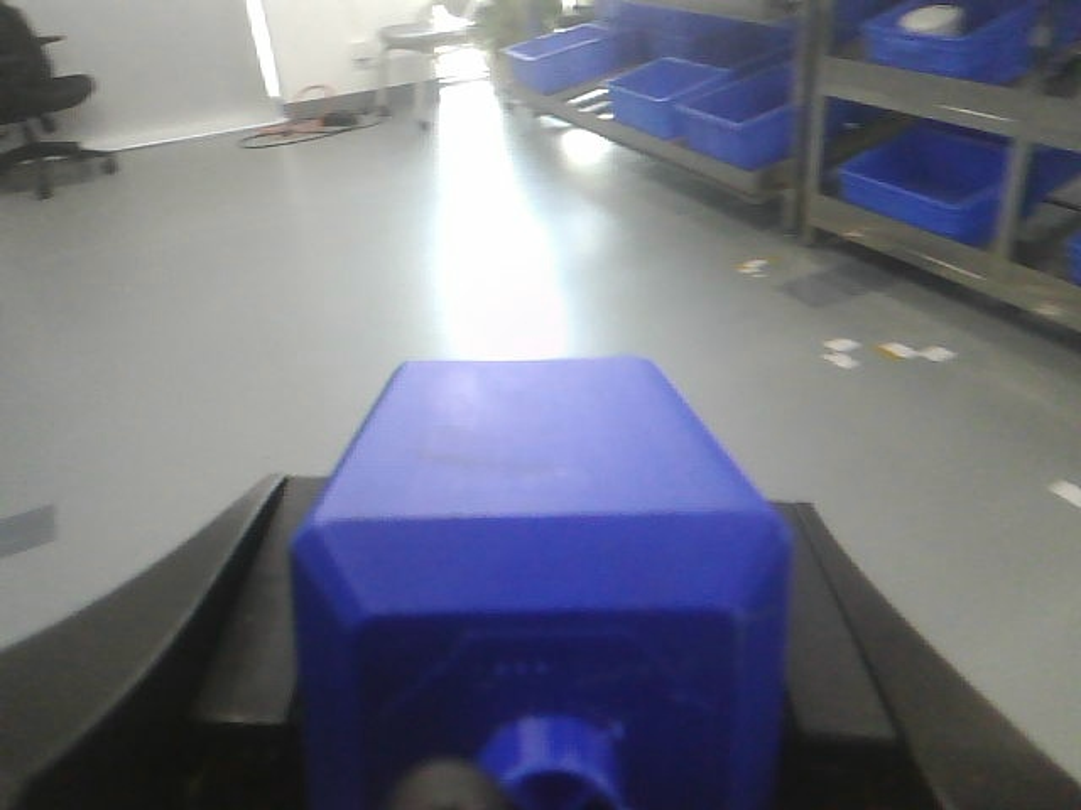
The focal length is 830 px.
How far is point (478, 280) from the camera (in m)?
2.58
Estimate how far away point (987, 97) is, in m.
1.90
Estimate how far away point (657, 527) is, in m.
0.07
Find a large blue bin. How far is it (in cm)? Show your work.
Location: (543, 572)
Opposite edges: (294, 583), (786, 583)
Size in pixels = 786 - 294 = 492 px
Actual size ≈ 4.3 cm
Distance = focal length · actual size / size in pixels = 830 · 4.3 / 492 = 7.3 cm
